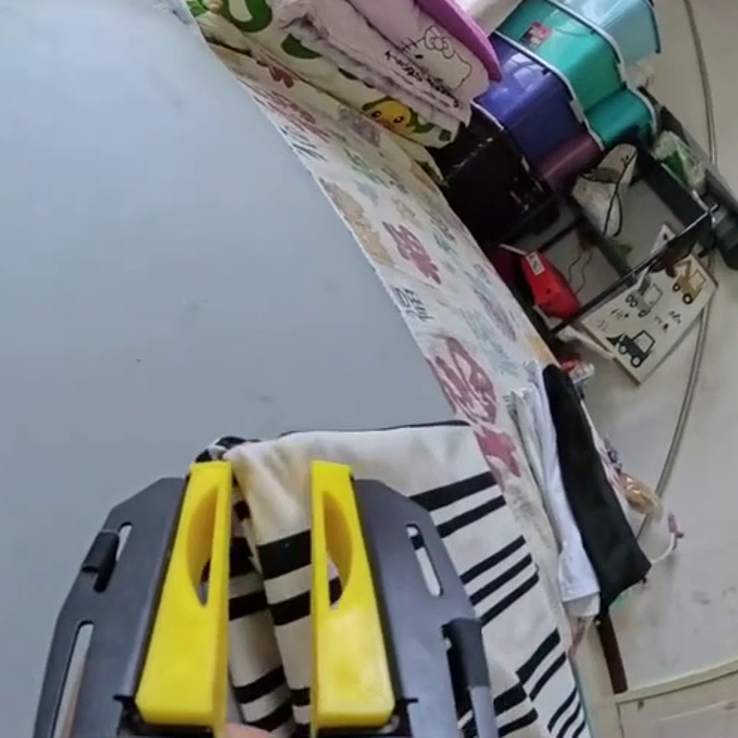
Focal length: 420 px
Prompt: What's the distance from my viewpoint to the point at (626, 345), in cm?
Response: Close to 199 centimeters.

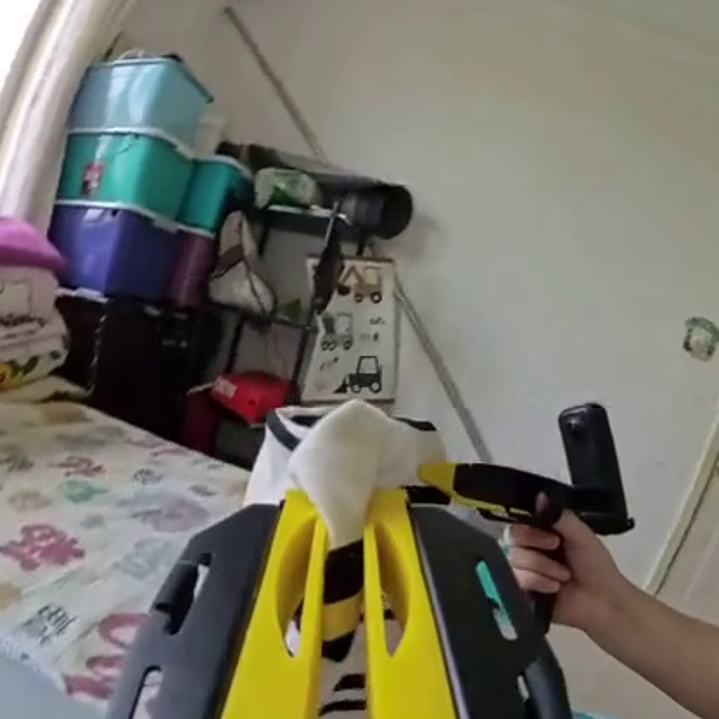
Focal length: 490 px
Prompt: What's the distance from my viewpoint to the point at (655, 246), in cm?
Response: Close to 215 centimeters.

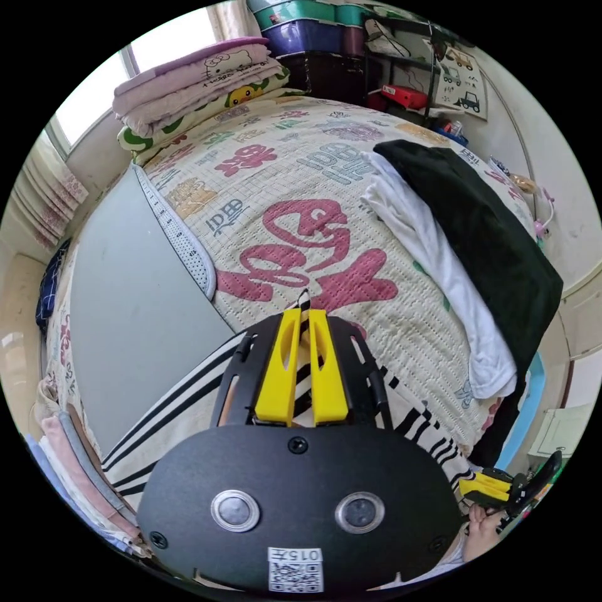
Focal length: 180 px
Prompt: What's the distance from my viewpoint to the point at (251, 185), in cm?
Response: Close to 29 centimeters.

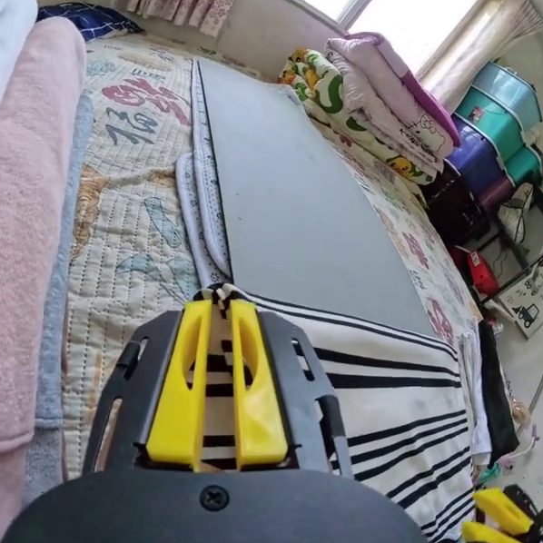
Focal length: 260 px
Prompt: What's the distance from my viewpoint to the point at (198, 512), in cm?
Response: Close to 4 centimeters.

